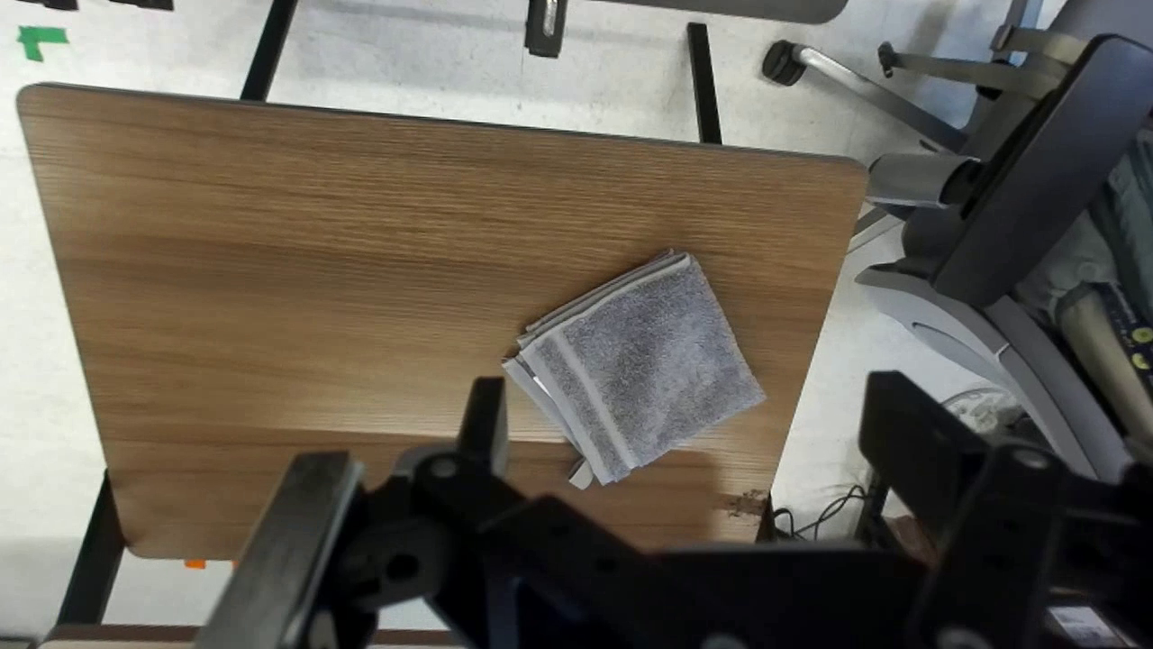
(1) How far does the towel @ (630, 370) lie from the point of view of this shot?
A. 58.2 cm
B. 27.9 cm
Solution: A
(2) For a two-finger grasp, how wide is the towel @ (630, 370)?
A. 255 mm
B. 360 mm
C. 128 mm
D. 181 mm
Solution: D
